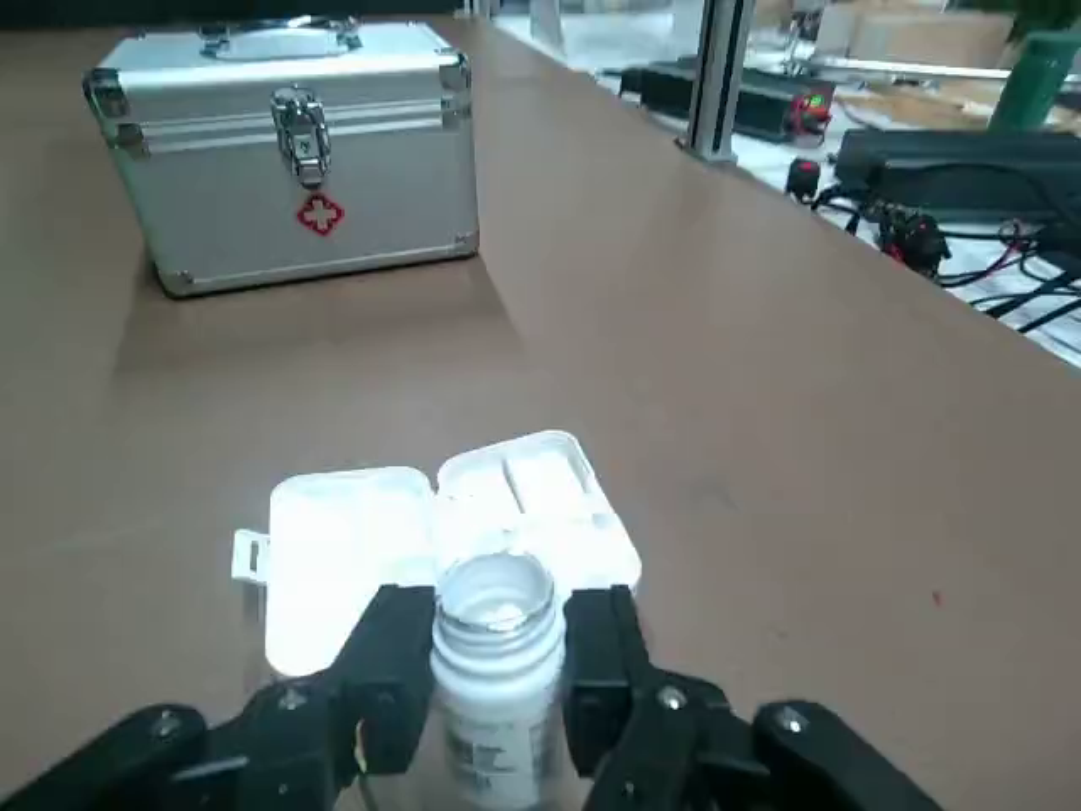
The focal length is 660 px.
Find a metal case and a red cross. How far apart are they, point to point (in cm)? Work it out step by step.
Metal case: at (220, 168), depth ≈ 45.0 cm
Red cross: at (318, 213), depth ≈ 49.1 cm
Gap across the image ≈ 5.8 cm
Depth gap = 49.1 - 45.0 = 4.1 cm
Distance = √(gap across the image² + depth gap²) = √(5.8² + 4.1²) = 7.1 cm
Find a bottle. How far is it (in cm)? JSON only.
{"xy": [495, 702], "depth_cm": 11.8}
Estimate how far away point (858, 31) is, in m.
1.159
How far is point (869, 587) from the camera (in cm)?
29.9
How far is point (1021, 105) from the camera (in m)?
0.766
